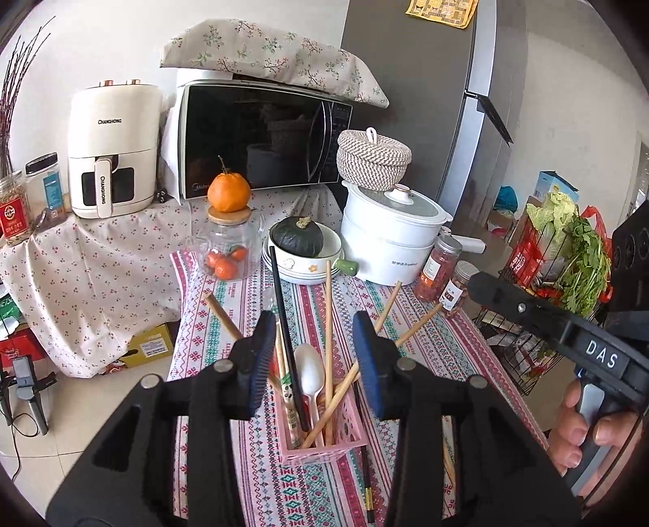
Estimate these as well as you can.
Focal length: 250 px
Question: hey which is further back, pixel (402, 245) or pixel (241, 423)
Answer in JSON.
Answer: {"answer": "pixel (402, 245)"}

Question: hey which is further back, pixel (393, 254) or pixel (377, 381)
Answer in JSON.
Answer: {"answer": "pixel (393, 254)"}

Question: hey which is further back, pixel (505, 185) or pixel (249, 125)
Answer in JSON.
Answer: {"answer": "pixel (505, 185)"}

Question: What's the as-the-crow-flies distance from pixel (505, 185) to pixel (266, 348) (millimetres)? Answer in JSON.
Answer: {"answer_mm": 3018}

